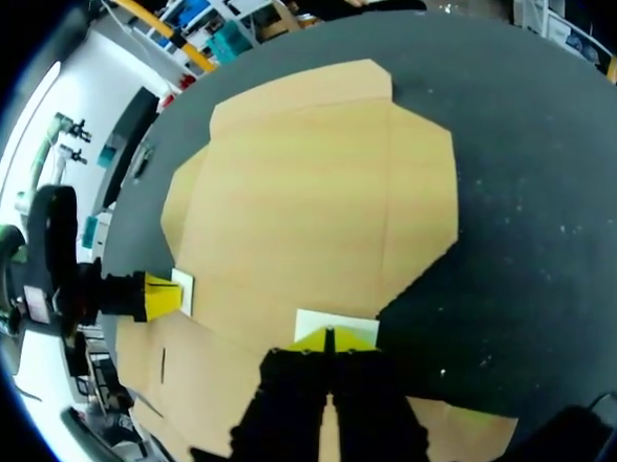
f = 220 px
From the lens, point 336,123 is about 0.140 m away.
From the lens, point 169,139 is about 0.321 m away.
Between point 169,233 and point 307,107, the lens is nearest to point 307,107.
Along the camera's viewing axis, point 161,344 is 0.173 m out.
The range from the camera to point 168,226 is 0.194 m.
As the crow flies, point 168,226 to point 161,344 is 0.125 m.
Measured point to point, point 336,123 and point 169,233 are 0.185 m apart.
